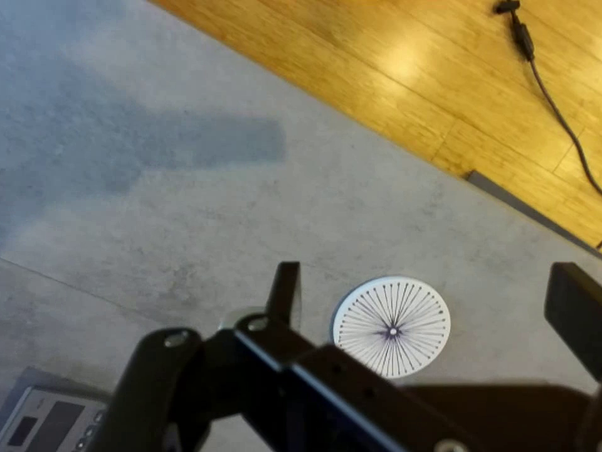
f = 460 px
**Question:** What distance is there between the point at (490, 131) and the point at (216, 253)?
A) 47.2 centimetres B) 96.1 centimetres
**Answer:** B) 96.1 centimetres

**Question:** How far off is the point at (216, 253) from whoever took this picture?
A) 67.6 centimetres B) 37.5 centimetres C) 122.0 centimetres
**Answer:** B) 37.5 centimetres

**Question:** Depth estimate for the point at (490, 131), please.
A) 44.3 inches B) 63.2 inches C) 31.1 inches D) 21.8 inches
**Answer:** A) 44.3 inches

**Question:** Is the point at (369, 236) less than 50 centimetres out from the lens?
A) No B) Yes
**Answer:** B) Yes

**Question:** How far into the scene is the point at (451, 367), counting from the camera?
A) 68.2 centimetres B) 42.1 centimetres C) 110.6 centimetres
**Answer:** B) 42.1 centimetres

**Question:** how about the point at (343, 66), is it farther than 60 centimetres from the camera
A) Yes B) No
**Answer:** A) Yes

